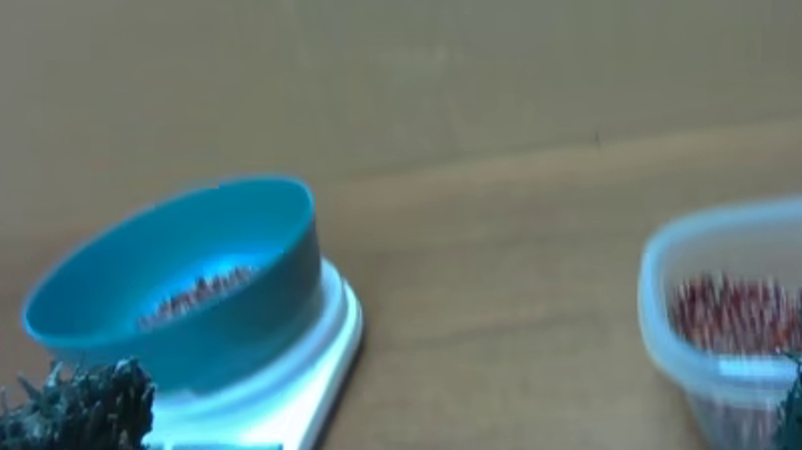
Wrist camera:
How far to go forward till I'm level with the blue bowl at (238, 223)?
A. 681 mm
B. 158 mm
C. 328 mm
C
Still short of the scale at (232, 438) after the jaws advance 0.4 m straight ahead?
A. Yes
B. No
B
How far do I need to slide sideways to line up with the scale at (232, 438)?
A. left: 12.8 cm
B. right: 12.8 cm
A
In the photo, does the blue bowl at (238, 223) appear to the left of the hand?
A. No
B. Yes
B
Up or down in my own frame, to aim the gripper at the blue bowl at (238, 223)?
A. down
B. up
A
